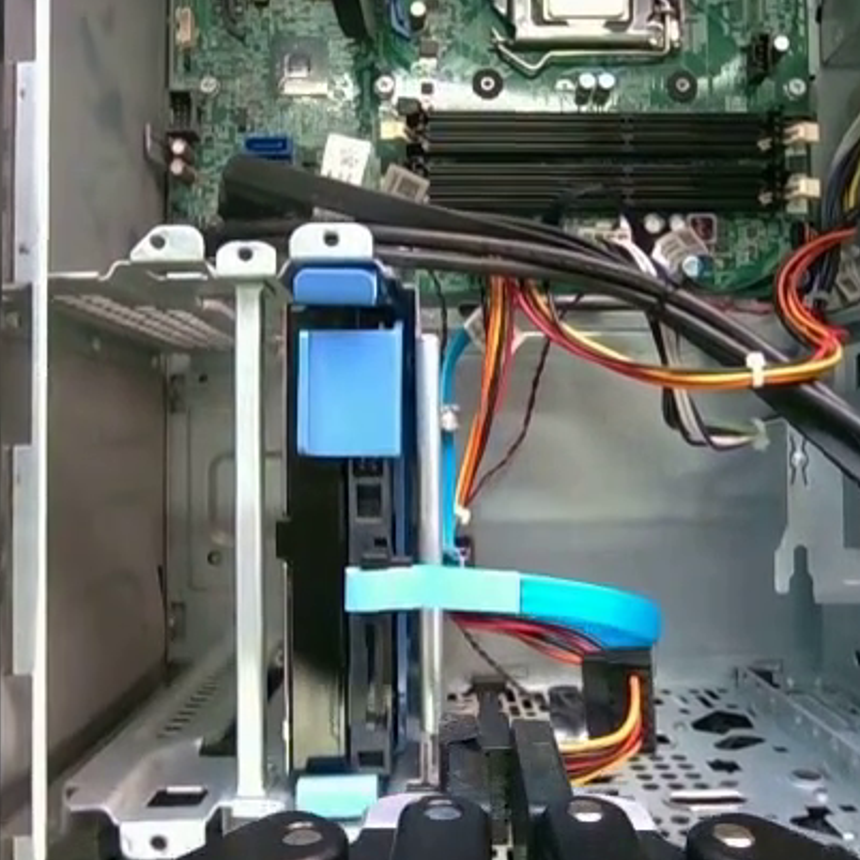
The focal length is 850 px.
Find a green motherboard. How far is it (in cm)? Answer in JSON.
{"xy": [268, 67], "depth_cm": 31.8}
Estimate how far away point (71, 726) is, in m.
0.212
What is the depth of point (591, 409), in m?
0.334
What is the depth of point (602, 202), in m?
0.311
